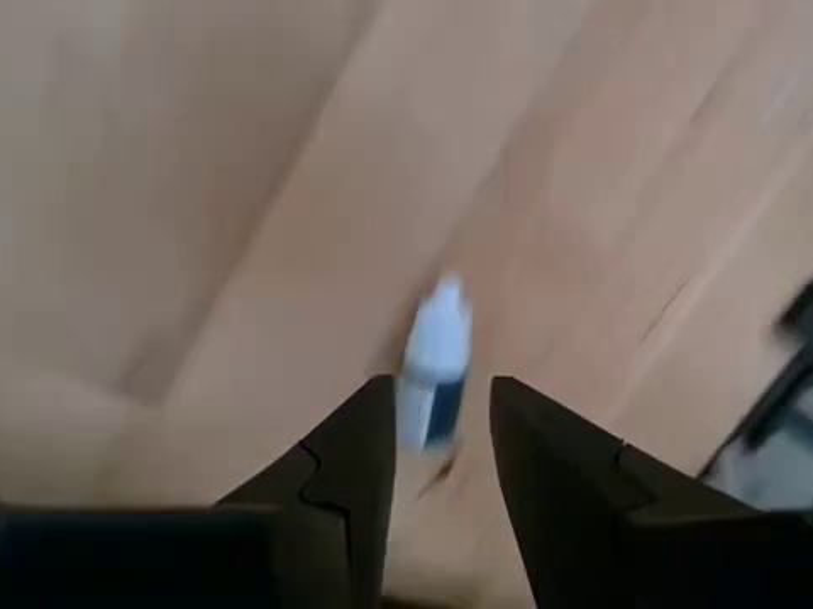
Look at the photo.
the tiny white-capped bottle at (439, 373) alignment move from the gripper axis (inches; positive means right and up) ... (0.1, -0.8)
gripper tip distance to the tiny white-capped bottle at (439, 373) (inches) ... 2.4
